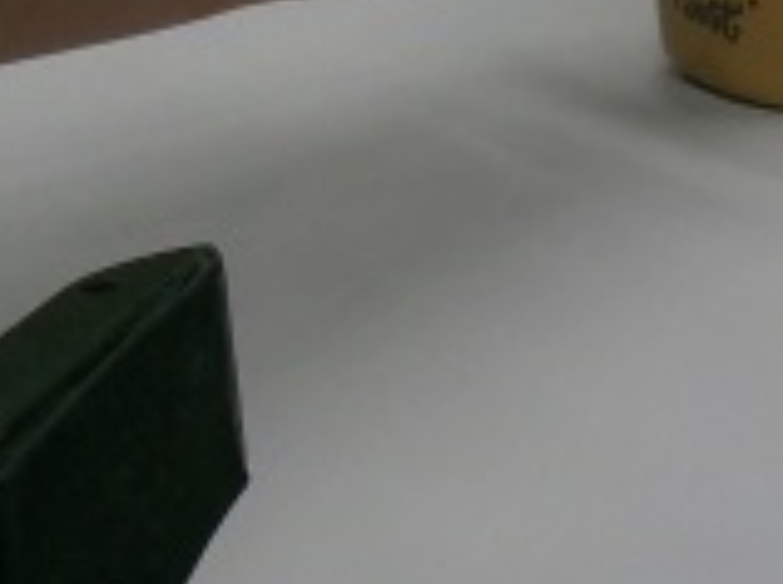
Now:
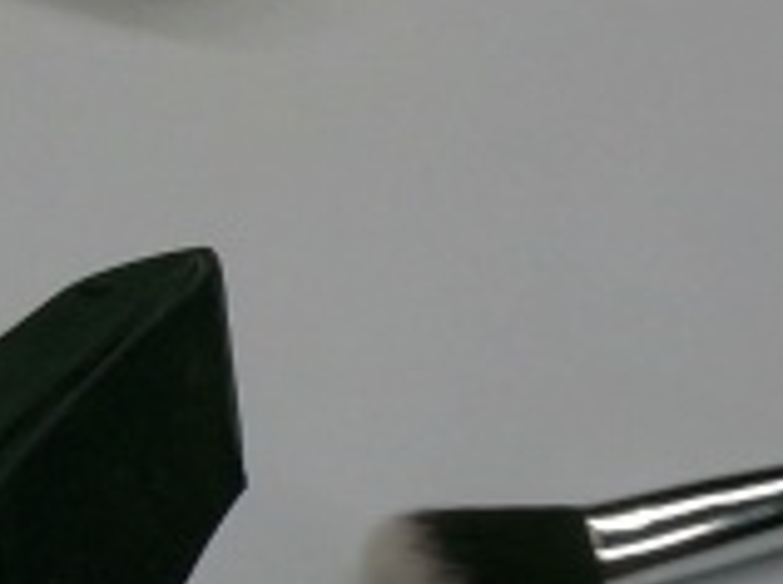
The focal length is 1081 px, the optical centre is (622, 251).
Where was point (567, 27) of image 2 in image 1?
out of view
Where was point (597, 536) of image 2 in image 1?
out of view
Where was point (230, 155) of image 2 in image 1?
out of view
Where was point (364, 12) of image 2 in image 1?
out of view
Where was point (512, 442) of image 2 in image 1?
out of view
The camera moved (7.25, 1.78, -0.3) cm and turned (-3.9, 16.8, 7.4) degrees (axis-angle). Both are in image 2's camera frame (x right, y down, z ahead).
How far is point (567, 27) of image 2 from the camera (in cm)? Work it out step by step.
Match in image 1: out of view, so can't triangulate
Depth ≈ 32.4 cm
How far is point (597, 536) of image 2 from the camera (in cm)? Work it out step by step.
Match in image 1: out of view, so can't triangulate
Depth ≈ 16.8 cm
